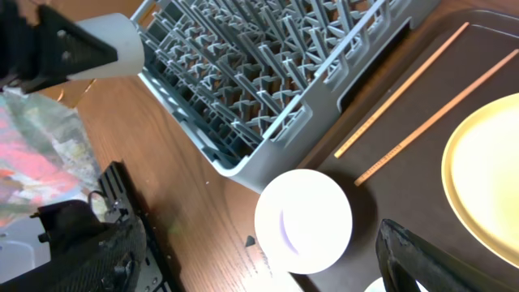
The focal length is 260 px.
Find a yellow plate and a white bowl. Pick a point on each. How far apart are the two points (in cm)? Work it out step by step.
Yellow plate: at (480, 161), depth ≈ 28.1 cm
White bowl: at (303, 223), depth ≈ 34.9 cm
Difference across the image ≈ 19.9 cm
Depth difference = 34.9 - 28.1 = 6.8 cm
Straight-line distance = sqrt(difference across the image^2 + depth difference^2) = sqrt(19.9^2 + 6.8^2) = 21.0 cm
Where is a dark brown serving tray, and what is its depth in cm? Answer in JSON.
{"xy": [401, 195], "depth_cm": 30.9}
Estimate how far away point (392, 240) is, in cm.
7.7
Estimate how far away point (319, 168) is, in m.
0.37
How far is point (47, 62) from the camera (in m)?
0.24
